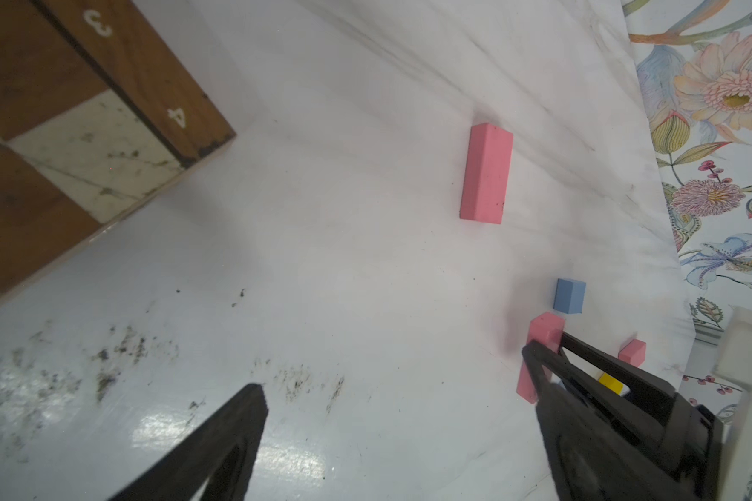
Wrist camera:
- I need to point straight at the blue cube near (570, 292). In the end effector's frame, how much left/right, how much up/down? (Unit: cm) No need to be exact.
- 16 centimeters right, 8 centimeters down.
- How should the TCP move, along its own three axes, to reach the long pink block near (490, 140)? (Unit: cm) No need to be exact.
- 6 centimeters right, 6 centimeters up, 13 centimeters forward.
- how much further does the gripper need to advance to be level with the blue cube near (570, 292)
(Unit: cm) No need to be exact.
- Around 16 centimeters.
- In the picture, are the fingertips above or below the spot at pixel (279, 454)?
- Above.
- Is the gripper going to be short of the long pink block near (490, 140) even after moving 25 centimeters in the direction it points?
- No.
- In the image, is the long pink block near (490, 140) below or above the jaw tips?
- Above.
